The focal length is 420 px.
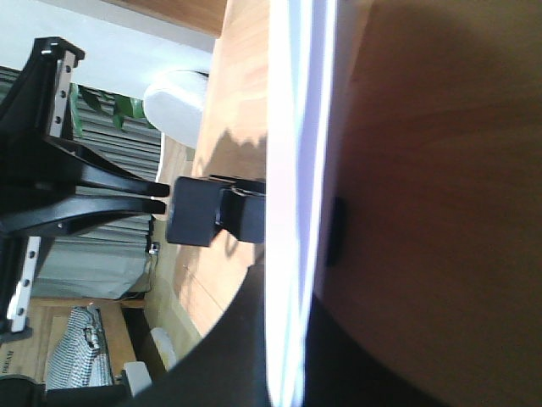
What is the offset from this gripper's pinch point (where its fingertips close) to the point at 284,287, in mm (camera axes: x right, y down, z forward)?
(3, -8, -23)

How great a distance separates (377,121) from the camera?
0.693 feet

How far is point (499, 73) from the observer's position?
0.152 metres

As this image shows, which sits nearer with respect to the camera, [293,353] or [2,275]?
[293,353]

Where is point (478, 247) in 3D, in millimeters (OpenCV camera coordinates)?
(73, 20, 150)

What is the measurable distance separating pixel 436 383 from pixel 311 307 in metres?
0.091

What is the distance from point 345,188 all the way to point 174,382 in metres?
0.176

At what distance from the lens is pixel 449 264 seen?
0.160m

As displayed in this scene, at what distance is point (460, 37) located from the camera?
0.172 meters

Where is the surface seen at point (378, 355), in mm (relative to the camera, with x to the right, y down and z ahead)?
(46, 71, 182)

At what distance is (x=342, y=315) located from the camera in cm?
21.0

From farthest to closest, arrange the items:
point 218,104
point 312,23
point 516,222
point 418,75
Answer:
point 218,104
point 418,75
point 516,222
point 312,23

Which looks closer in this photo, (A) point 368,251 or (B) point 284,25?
(B) point 284,25

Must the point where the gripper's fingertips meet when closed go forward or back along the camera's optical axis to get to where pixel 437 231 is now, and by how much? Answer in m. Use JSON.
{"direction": "forward", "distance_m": 0.048}

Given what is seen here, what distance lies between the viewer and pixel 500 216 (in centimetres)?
14.4

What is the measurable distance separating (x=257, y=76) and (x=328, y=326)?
0.309 metres

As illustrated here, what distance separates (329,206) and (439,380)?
104 mm

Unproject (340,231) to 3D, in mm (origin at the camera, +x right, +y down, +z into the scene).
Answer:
(36, 22, 226)

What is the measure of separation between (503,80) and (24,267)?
9.70 inches

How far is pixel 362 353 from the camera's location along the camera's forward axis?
0.251 ft

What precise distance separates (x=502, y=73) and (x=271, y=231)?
0.118m

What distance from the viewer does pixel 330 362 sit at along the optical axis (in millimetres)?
72

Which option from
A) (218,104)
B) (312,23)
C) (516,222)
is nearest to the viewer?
(312,23)

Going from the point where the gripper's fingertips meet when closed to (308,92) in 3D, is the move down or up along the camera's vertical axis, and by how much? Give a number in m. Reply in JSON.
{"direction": "up", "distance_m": 0.048}

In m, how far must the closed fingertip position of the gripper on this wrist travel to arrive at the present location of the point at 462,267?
0.077

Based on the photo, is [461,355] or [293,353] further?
[461,355]

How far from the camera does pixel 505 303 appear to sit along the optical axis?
5.38 inches
